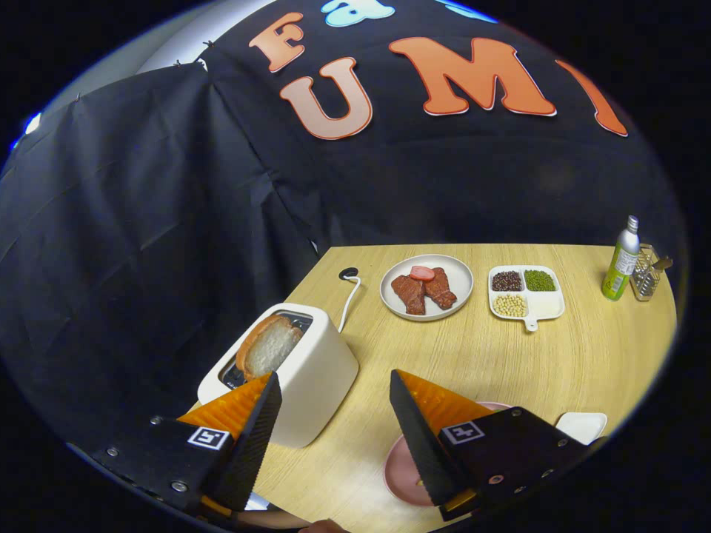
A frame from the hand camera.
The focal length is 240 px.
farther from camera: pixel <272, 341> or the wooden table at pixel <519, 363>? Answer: the wooden table at pixel <519, 363>
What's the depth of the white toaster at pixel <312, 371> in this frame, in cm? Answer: 26 cm
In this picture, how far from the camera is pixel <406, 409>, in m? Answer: 0.10 m
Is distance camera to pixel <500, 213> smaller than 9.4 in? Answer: nope
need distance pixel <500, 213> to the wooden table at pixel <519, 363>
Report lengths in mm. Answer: 482 mm
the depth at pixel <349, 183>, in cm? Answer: 81 cm
